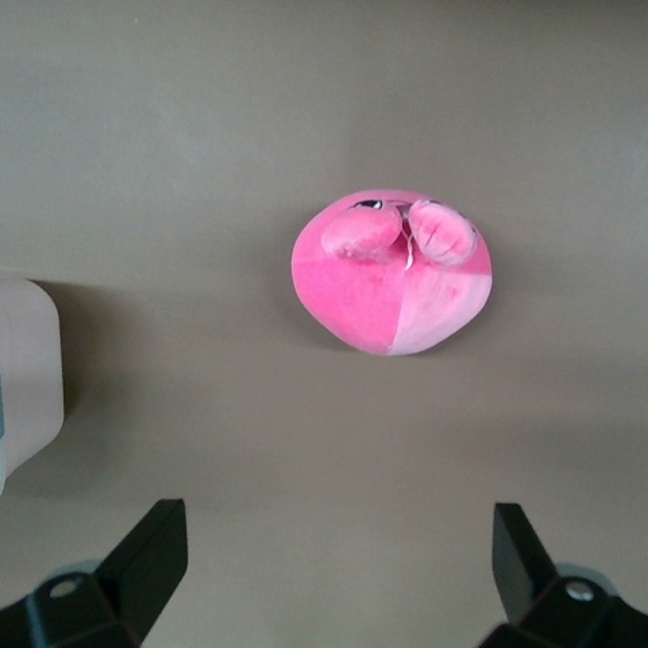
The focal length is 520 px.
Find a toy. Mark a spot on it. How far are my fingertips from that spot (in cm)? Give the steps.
Where the fingertips would meet: at (345, 516), depth ≈ 16.4 cm
Toy: at (390, 266), depth ≈ 40.7 cm
Ahead = object depth − fingertip depth = 40.7 − 16.4 = 24.3 cm
Right of the fingertips ≈ 1.9 cm
Down from the fingertips ≈ -10.6 cm
Distance = √(ahead² + right² + down²) = √(24.3² + 1.9² + (-10.6)²) = 26.6 cm
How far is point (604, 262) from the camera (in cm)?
54.7
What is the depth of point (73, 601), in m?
0.103
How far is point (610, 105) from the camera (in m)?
0.520
